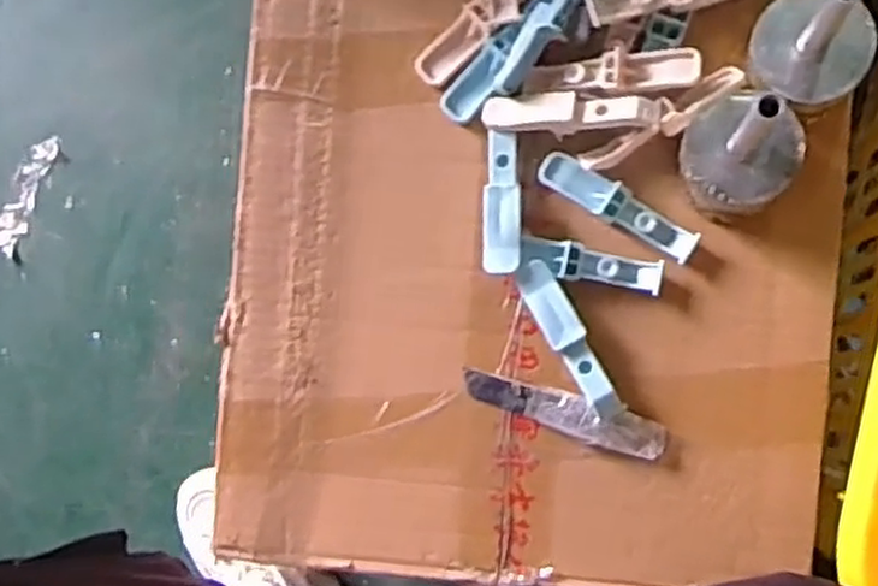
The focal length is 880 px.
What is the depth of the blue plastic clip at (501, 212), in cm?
50.2
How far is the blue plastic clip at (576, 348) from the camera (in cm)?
49.9
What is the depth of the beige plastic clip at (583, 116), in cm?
49.5
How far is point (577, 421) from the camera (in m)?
0.505
